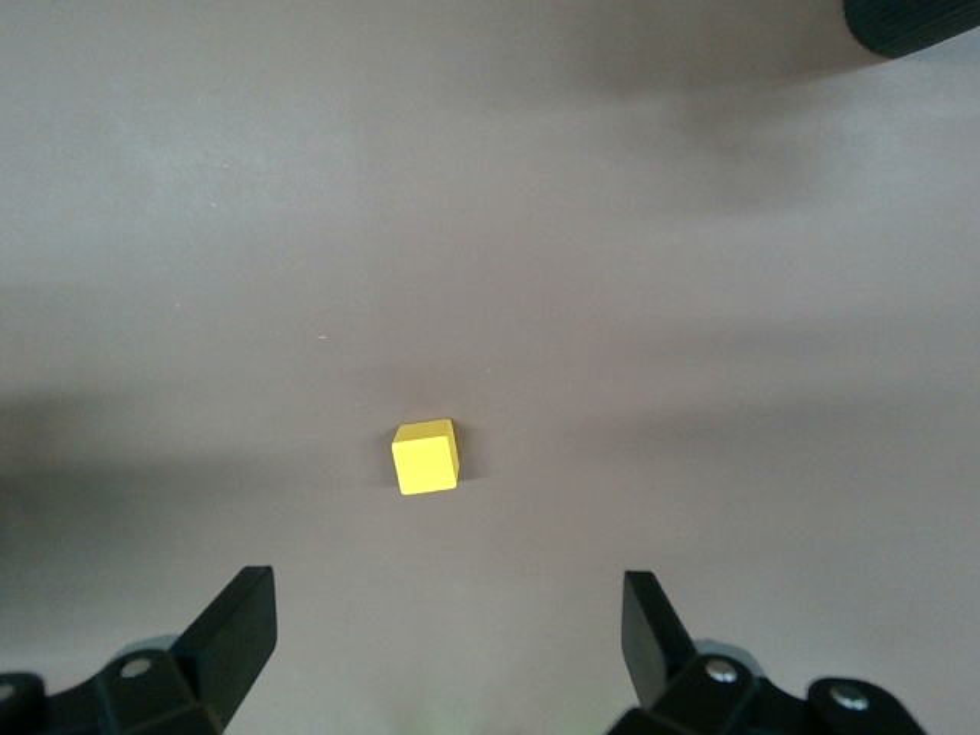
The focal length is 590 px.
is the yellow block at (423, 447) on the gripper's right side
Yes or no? no
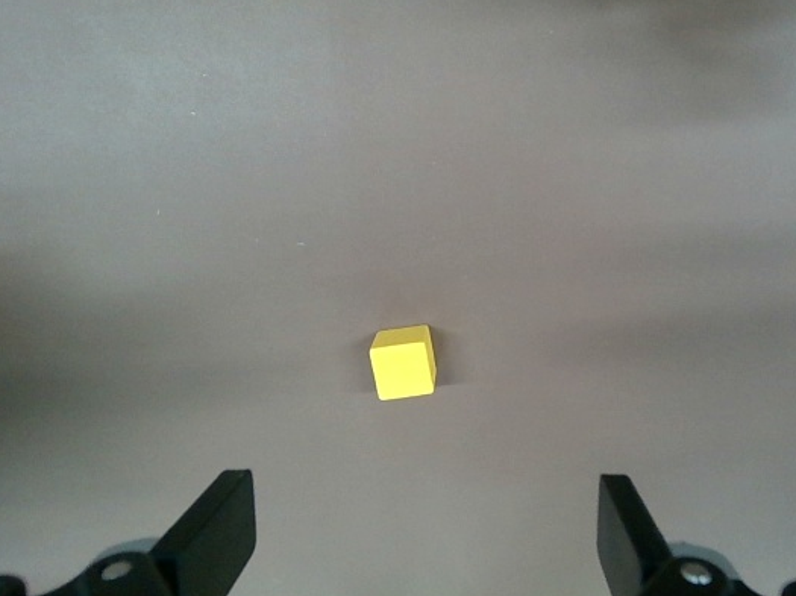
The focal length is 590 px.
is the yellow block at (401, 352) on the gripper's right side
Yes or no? no
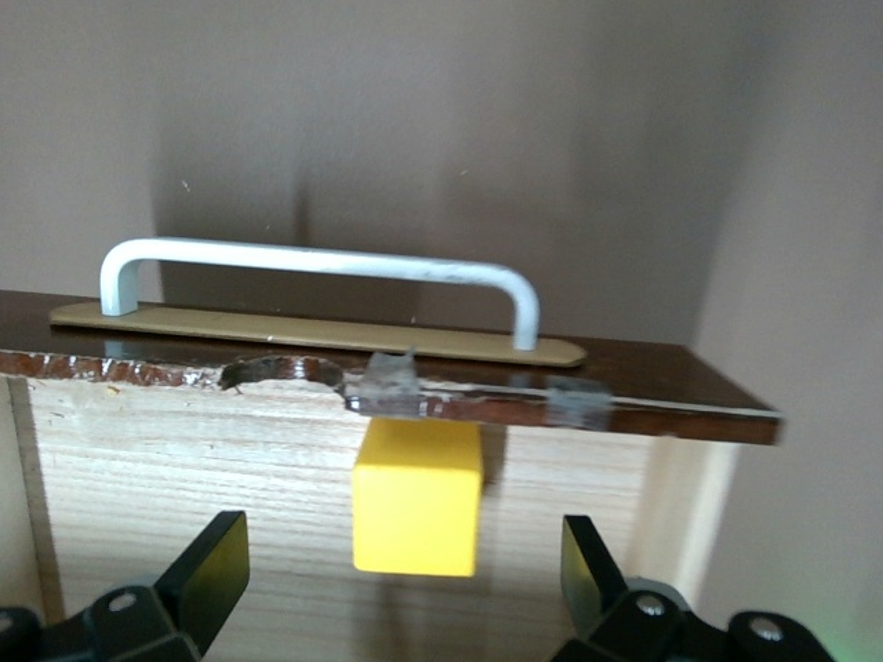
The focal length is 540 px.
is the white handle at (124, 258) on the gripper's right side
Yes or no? no
